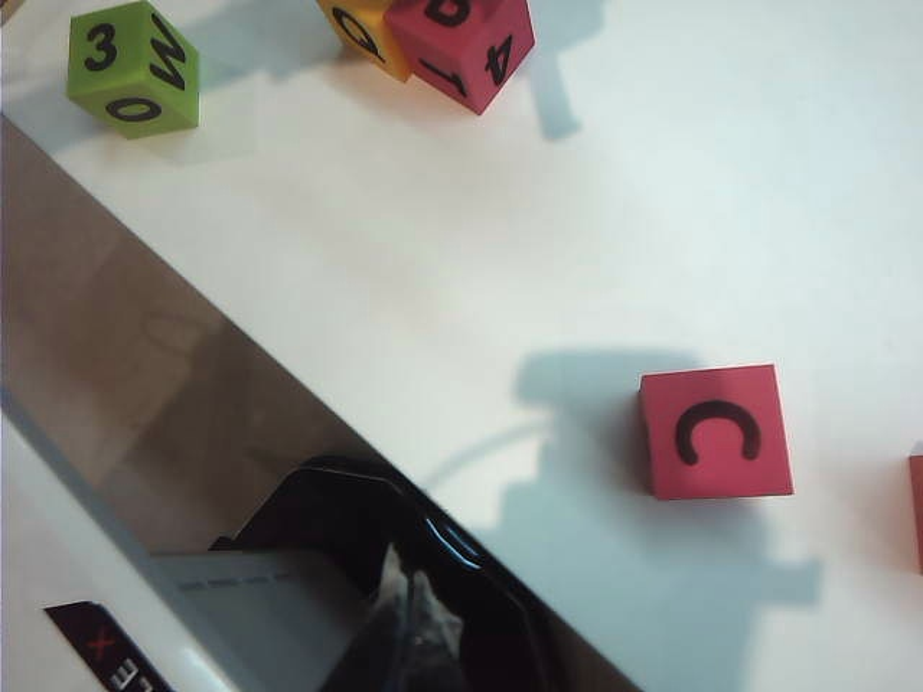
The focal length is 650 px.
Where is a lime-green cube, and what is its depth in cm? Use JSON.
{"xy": [133, 65], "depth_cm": 35.9}
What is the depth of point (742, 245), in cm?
32.1
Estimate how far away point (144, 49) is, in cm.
36.2
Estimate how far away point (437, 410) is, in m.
0.34
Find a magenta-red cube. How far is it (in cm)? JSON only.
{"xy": [463, 46], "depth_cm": 31.6}
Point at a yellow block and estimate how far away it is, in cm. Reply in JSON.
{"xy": [377, 35], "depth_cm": 34.1}
